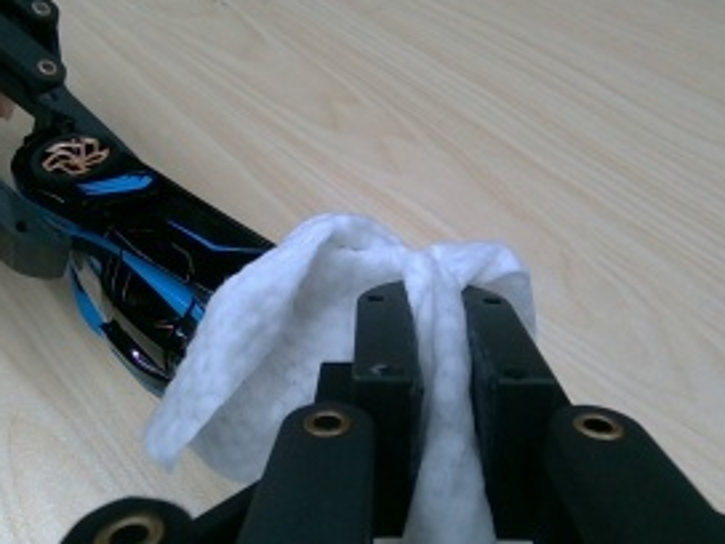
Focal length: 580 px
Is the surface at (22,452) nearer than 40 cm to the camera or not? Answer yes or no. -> Yes
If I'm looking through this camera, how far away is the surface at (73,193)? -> 16.4 cm
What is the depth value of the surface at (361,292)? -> 9.5 cm
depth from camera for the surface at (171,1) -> 35.6 cm
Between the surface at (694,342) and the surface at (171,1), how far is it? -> 33.7 cm
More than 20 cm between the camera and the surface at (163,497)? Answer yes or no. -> No
